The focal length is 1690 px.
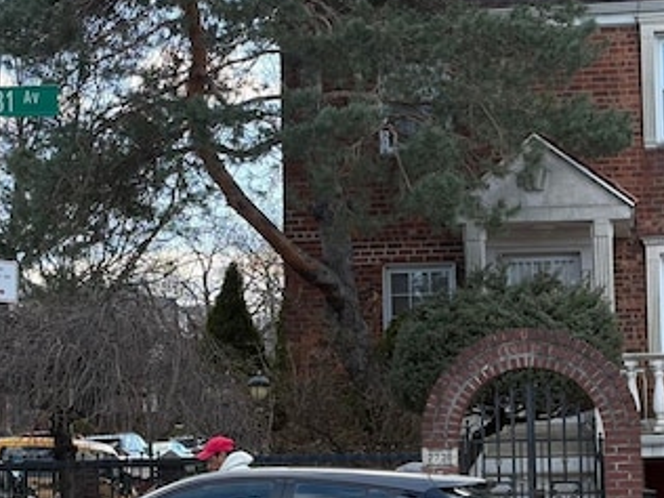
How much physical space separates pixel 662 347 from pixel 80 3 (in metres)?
9.06

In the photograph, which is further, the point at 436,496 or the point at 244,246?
the point at 244,246

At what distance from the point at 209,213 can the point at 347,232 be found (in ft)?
10.1

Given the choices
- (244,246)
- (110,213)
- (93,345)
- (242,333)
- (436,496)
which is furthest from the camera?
(244,246)

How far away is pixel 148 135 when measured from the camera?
67.5 feet

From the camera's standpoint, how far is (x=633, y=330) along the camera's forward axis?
2317cm

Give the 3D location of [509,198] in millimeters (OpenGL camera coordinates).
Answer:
(2294, 654, -21811)

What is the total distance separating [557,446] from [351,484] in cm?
668

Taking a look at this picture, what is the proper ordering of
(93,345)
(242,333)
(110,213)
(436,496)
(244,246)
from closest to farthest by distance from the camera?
(436,496)
(93,345)
(110,213)
(242,333)
(244,246)

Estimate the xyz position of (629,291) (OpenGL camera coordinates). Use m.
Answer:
(4.13, -0.58, -23.33)

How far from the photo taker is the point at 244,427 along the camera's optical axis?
18856mm

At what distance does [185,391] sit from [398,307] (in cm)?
635

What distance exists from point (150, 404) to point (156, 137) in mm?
3935

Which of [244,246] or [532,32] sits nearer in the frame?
[532,32]

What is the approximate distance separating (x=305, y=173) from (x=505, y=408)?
17.7 feet

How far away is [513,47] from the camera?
20.5 metres

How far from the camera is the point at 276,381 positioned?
74.4 ft

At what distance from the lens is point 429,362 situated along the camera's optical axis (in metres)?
20.0

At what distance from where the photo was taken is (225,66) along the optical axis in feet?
69.5

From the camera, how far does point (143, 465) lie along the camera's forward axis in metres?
16.2

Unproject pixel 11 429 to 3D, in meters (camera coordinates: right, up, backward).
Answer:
(-3.42, -1.93, -18.21)

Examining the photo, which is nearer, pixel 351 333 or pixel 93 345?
pixel 93 345

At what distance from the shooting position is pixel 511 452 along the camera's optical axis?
1512 cm
